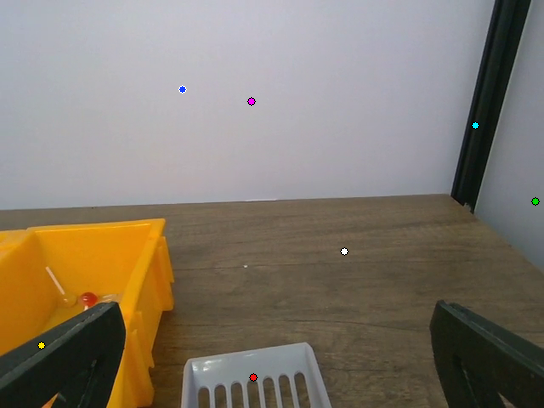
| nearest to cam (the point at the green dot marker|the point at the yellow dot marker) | the point at the yellow dot marker |
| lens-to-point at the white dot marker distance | 38.1 centimetres |
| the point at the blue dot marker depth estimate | 47.2 centimetres |
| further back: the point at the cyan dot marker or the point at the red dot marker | the point at the cyan dot marker |
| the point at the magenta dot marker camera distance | 48.2 centimetres |
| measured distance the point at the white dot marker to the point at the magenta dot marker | 25.4 centimetres |
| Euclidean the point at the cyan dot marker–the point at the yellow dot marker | 56.1 centimetres |
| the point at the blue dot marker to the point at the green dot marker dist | 48.3 centimetres |
